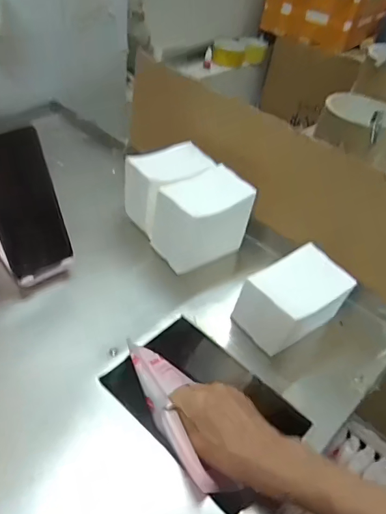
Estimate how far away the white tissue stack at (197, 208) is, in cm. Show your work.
Edges: (184, 141), (184, 273)
Physical size: about 17.6 cm
Size in the image = 273 - 141 = 132 px
Focal length: about 410 px
Depth = focal length * physical size / size in the image = 410 * 17.6 / 132 = 54.7 cm
